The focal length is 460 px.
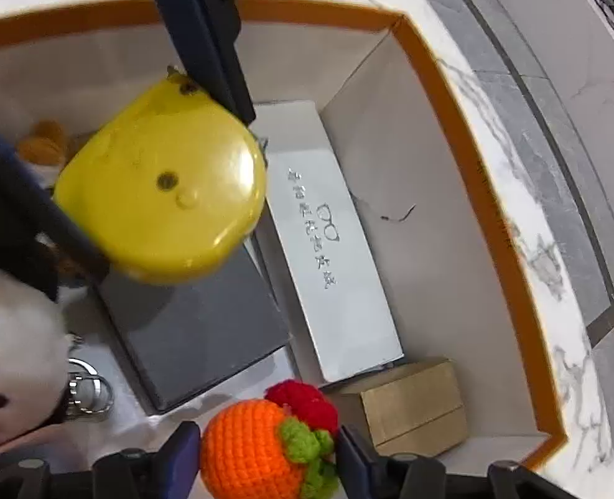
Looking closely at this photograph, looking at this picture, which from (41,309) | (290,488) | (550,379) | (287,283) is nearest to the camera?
(290,488)

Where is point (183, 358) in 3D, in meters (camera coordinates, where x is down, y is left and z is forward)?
(0.046, 0.053, 0.189)

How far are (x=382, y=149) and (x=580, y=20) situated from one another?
1441 mm

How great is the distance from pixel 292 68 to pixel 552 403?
211mm

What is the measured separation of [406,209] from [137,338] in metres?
0.152

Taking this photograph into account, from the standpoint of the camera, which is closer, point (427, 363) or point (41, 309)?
point (41, 309)

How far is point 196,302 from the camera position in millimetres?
199

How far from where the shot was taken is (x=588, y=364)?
37.8 cm

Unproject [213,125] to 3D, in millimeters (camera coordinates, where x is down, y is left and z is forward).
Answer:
(-37, 27, 132)

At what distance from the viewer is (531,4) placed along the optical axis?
1312 mm

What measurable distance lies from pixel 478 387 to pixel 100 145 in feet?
0.654

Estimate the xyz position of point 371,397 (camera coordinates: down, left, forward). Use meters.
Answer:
(0.065, -0.029, 0.198)

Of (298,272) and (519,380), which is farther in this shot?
(298,272)

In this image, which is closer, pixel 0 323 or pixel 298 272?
pixel 0 323

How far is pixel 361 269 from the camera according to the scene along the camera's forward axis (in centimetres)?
26.7

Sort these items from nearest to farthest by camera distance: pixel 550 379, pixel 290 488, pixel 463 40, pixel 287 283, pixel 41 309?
pixel 290 488
pixel 41 309
pixel 550 379
pixel 287 283
pixel 463 40

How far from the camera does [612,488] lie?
0.352 metres

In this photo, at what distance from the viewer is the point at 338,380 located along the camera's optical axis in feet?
0.779

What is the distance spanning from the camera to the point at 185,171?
0.127m

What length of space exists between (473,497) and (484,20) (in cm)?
158.1

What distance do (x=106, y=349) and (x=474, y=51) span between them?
133.0cm

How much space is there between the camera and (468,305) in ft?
0.718

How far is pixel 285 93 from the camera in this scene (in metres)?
0.265
